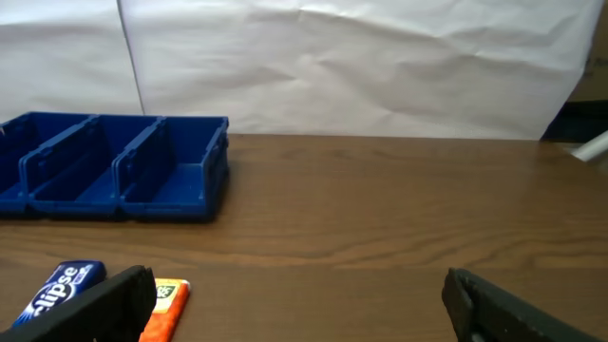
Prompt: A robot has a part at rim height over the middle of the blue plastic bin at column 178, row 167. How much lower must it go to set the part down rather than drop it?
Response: 8.1 centimetres.

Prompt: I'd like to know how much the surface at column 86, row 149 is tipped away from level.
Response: 89 degrees.

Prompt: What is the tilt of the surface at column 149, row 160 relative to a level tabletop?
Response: 89 degrees.

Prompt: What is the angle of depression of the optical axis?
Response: 30 degrees.

